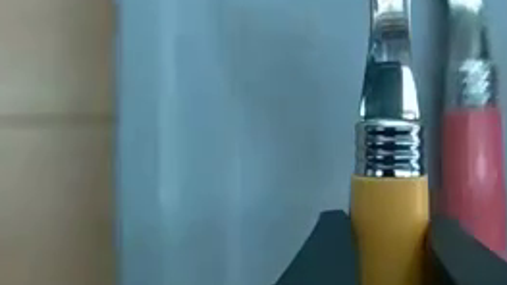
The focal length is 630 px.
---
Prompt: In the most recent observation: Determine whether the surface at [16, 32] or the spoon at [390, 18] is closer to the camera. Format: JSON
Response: {"estimate": "spoon at [390, 18]"}

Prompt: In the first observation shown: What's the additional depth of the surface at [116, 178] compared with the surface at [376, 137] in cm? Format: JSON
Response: {"estimate_cm": 3.0}

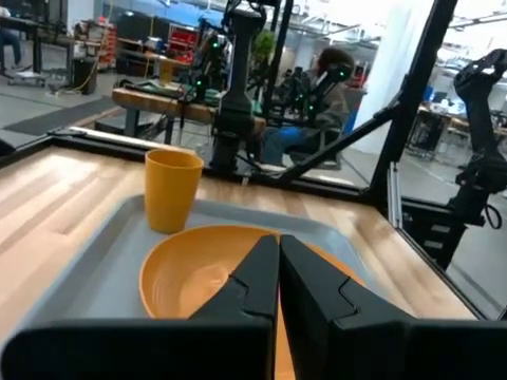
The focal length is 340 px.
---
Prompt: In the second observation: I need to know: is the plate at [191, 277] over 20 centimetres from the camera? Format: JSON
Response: {"estimate": true}

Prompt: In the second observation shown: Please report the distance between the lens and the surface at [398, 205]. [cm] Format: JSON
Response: {"estimate_cm": 73.0}

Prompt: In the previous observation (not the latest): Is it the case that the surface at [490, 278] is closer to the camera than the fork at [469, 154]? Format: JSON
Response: {"estimate": true}

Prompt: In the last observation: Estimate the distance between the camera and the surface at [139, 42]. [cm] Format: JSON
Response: {"estimate_cm": 501.0}

